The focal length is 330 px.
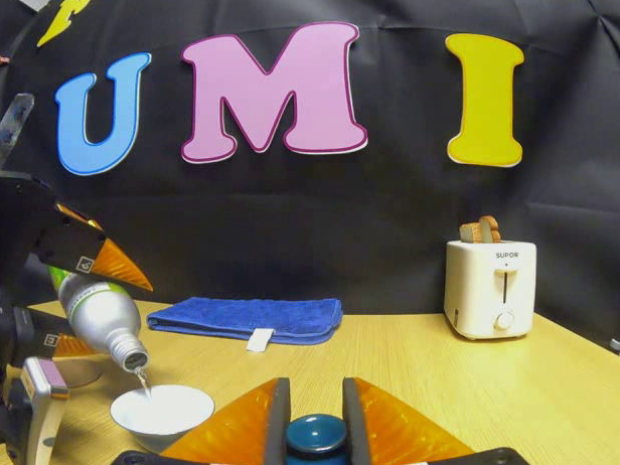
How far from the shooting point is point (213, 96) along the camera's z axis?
623 millimetres

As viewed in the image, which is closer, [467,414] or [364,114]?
[467,414]

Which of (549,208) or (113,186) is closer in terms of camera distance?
(549,208)

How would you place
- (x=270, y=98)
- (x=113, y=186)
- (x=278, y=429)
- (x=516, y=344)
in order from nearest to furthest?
(x=278, y=429), (x=516, y=344), (x=270, y=98), (x=113, y=186)

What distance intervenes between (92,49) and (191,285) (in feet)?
2.706

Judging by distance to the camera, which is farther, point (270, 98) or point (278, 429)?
point (270, 98)

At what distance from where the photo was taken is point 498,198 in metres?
0.574

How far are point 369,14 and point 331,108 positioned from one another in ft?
0.883

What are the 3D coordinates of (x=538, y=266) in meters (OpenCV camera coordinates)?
(0.472, 0.074, 0.541)

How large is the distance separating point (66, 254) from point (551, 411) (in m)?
0.476

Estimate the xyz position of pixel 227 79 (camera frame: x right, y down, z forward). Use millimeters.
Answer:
(-178, -378, 610)

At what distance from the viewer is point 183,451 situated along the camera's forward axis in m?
0.071

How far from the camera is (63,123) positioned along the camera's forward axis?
667mm

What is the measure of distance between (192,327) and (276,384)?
489 millimetres

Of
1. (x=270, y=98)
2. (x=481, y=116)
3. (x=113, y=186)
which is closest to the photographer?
(x=481, y=116)

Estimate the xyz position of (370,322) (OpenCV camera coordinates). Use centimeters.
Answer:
(12.4, 20.7, 62.2)

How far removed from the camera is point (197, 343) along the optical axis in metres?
0.499

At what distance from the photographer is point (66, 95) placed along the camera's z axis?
0.647 metres

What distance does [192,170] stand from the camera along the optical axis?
66.7cm

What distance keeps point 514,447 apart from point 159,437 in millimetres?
282

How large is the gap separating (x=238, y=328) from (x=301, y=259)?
21.8 cm

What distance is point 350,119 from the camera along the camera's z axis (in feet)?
1.940

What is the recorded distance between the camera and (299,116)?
0.607 meters
